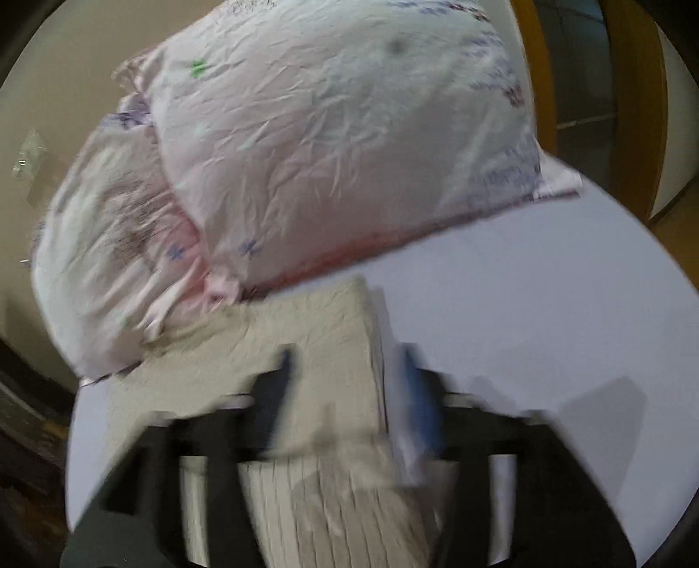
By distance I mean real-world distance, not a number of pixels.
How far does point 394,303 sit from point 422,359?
0.212 feet

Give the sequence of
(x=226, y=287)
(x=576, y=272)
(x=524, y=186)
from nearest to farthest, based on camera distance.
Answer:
(x=576, y=272) → (x=524, y=186) → (x=226, y=287)

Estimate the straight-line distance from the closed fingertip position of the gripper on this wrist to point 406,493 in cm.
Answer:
10.9

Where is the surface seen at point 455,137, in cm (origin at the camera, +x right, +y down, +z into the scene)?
(9.4, -12.9, 19.5)

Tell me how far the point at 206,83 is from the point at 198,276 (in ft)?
0.78

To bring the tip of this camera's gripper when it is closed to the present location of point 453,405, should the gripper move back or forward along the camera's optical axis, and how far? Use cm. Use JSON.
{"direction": "back", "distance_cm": 5.1}

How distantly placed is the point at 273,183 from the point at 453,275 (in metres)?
0.19

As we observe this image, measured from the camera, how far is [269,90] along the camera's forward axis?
0.560 ft

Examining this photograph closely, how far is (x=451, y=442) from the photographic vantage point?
6.2cm

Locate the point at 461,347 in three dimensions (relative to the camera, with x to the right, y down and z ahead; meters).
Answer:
(0.091, 0.049, 0.196)

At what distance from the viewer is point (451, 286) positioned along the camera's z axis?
23.6 centimetres

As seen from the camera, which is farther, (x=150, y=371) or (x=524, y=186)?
(x=150, y=371)

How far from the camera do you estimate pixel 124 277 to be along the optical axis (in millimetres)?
274

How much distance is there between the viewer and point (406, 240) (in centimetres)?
29.1

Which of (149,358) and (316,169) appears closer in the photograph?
(316,169)

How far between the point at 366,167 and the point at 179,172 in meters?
0.20

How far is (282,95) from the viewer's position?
0.567 feet

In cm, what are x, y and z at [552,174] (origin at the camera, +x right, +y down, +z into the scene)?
(24.8, -13.5, 23.2)

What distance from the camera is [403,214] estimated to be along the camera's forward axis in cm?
25.6

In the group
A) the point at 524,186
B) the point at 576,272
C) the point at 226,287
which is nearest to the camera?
the point at 576,272

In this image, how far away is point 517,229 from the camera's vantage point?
0.797 ft

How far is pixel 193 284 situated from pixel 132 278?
0.316 feet

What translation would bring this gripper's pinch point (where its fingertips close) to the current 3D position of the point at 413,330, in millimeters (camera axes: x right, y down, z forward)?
(55, 2, 94)

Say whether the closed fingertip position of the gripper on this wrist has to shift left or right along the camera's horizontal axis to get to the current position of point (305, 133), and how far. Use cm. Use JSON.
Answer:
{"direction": "left", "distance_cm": 3.6}

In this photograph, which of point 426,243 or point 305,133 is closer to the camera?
point 305,133

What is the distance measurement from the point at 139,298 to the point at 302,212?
264mm

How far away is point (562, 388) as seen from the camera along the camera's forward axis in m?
0.14
